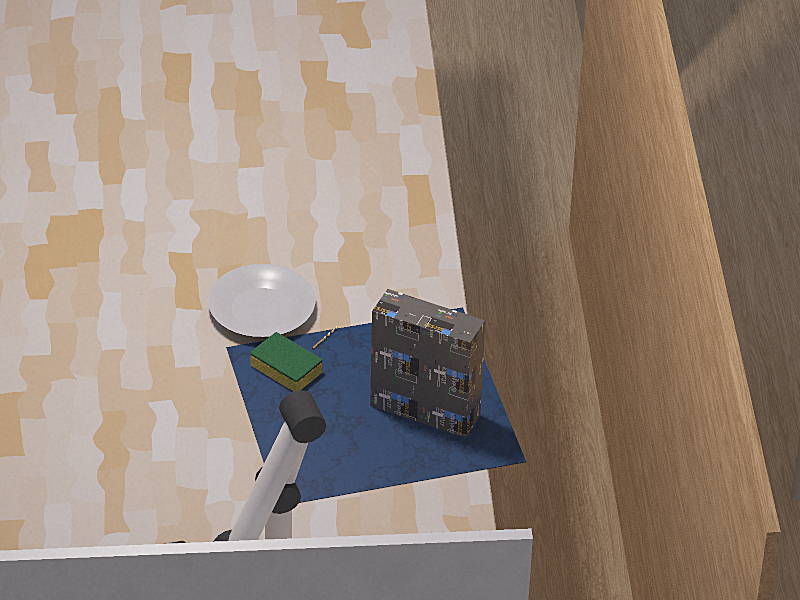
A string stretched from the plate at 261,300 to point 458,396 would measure 0.46 m.
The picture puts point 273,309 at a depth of 5.29 m.
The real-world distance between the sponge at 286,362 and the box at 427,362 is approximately 0.28 m.
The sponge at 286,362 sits 5.15 m from the camera.
